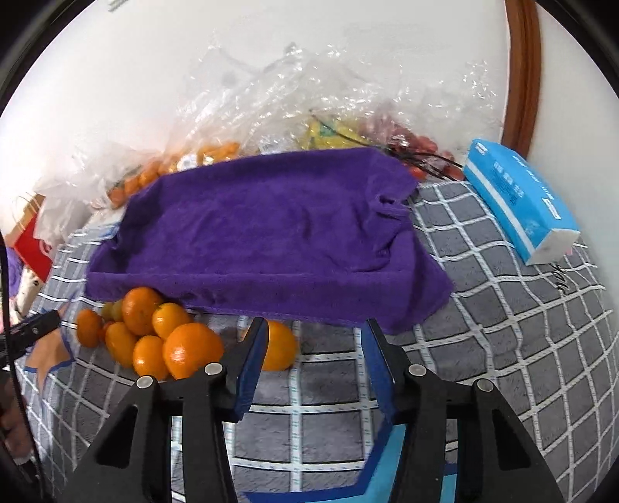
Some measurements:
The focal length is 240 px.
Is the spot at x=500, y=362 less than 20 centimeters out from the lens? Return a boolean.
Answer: True
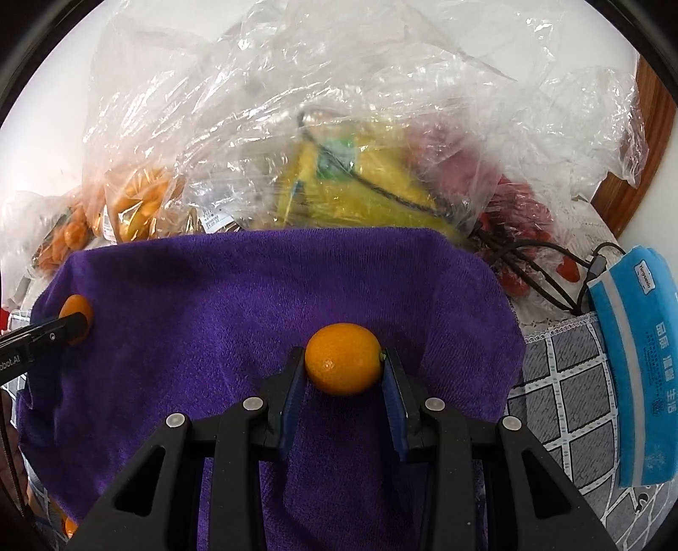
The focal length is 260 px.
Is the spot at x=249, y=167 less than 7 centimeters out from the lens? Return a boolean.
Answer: False
